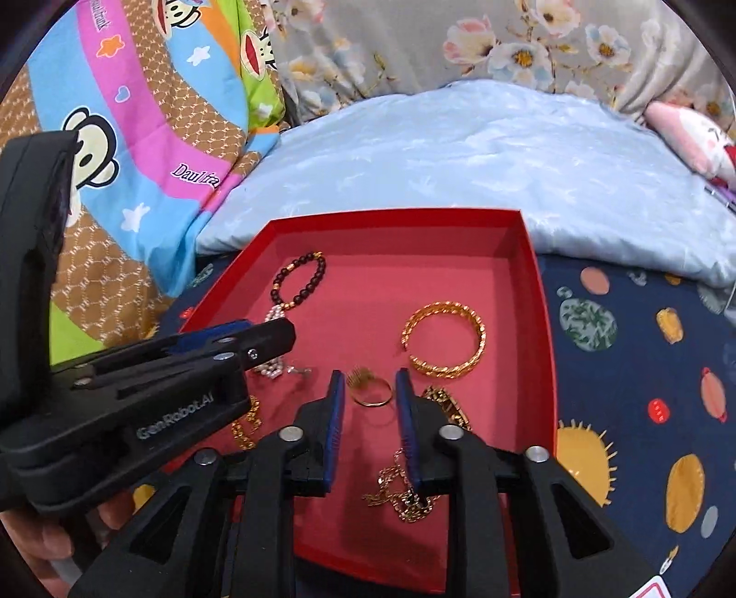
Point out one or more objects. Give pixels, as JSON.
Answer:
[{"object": "open gold cuff bangle", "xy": [444, 341]}, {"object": "tangled gold chain", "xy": [398, 497]}, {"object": "thin gold ring", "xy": [370, 391]}, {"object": "gold link bracelet", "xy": [449, 407]}]

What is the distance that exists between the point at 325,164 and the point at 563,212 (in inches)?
13.10

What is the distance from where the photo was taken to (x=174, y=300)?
321 millimetres

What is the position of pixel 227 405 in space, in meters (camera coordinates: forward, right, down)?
(0.074, -0.042, 0.028)

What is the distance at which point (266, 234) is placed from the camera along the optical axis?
266 mm

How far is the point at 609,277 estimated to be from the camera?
0.186 meters

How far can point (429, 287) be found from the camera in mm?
223

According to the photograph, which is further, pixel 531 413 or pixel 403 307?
pixel 403 307

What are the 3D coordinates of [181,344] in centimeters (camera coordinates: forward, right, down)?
(12.5, -9.9, 1.8)

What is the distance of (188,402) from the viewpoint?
0.062 meters

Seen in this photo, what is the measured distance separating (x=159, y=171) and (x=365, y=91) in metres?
0.752

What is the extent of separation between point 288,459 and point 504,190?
29.1 centimetres

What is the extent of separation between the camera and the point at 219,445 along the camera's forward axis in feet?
0.542

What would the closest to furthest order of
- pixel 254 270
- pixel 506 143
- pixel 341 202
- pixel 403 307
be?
pixel 403 307
pixel 254 270
pixel 341 202
pixel 506 143

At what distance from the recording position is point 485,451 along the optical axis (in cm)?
6.7

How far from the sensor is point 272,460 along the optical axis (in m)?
0.065

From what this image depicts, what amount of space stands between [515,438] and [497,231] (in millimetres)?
158

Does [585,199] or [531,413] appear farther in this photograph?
[585,199]
